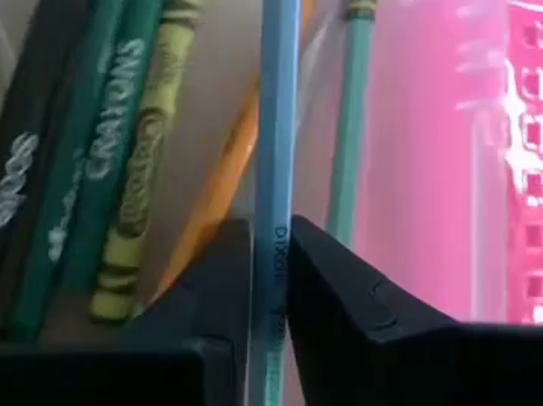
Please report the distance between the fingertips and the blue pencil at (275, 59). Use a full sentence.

The blue pencil at (275, 59) sits 42 millimetres from the gripper's fingertips.

